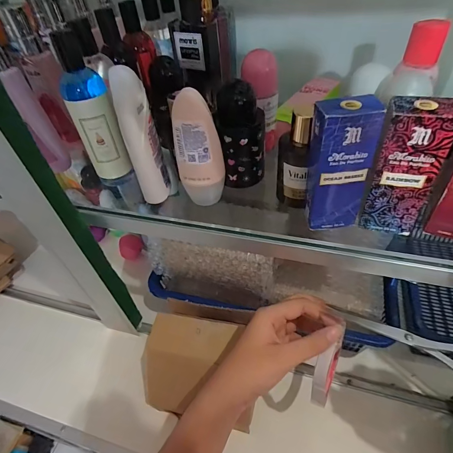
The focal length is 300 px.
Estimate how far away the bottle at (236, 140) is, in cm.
30.5
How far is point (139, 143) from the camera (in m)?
0.266
